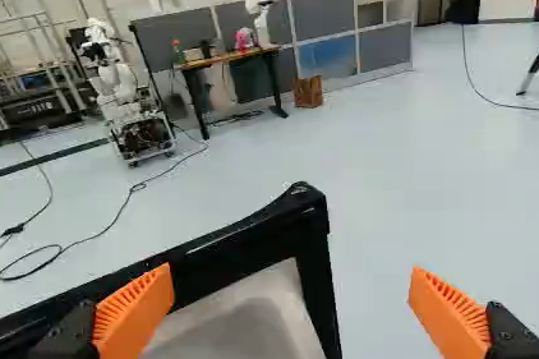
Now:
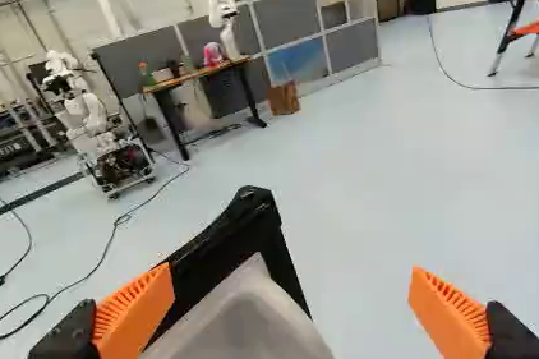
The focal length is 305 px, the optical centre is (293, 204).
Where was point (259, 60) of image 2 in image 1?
[289, 51]
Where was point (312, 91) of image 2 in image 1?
[337, 87]
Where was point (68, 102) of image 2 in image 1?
[101, 69]
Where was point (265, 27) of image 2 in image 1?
[299, 18]
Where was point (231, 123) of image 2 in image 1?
[254, 109]
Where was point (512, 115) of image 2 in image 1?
[532, 136]
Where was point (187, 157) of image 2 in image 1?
[207, 137]
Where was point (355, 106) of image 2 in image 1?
[377, 108]
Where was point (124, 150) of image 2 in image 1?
[148, 122]
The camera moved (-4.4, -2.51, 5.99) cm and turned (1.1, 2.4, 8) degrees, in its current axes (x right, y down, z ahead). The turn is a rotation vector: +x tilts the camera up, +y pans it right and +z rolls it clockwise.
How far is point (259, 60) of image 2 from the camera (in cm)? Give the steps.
Same point in image 1: (289, 51)
Lens distortion: small
With the camera's turn undone = (289, 51) rotated by (-1.1, -2.4, -8) degrees = (256, 61)
Parallax in x = 256 - 259 = -3 px, too small to triangulate
Depth ~ 363.0 cm
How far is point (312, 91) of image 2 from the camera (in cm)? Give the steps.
Same point in image 1: (337, 87)
Lens distortion: small
With the camera's turn undone = (337, 87) rotated by (-1.1, -2.4, -8) degrees = (308, 90)
Parallax in x = 308 - 312 = -4 px, too small to triangulate
Depth ~ 410.2 cm
